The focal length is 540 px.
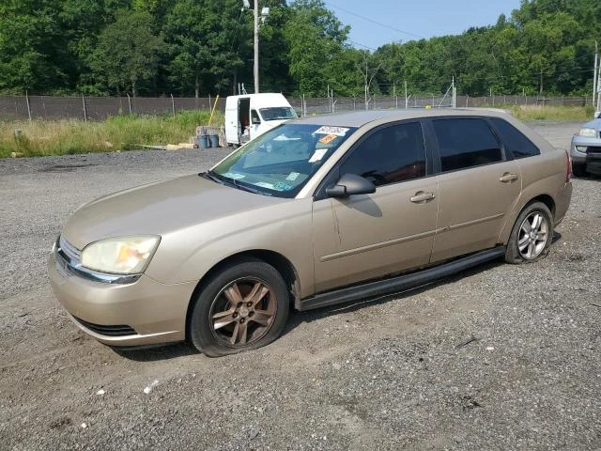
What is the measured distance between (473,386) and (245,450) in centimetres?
148

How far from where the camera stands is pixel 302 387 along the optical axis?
335 cm

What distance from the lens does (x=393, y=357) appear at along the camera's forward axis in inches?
146

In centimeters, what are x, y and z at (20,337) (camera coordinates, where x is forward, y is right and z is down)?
(407, -212, 85)

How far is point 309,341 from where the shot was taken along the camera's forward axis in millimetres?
3967

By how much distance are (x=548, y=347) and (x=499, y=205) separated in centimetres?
164

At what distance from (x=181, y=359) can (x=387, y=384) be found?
1.41 meters

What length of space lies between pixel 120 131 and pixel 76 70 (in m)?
41.3

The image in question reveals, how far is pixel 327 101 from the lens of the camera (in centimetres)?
4297

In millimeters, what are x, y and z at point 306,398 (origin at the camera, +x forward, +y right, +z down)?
(3230, 37, 1040)

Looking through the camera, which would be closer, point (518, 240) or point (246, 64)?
point (518, 240)

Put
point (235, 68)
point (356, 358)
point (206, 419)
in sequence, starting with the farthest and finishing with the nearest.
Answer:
point (235, 68) → point (356, 358) → point (206, 419)

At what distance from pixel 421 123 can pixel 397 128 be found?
0.28 meters

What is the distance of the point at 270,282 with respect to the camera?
12.4ft

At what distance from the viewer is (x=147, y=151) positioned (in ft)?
66.6

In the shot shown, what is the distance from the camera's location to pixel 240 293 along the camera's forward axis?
146 inches

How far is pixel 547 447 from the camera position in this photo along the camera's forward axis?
2752 millimetres

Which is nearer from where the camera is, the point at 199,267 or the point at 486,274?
the point at 199,267

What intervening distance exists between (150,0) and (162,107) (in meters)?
34.3

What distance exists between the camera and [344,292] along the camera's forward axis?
164 inches

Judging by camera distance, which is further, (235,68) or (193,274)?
(235,68)

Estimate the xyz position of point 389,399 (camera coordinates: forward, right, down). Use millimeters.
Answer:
(3209, 529, 1038)

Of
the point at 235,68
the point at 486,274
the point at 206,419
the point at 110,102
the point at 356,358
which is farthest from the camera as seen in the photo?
the point at 235,68
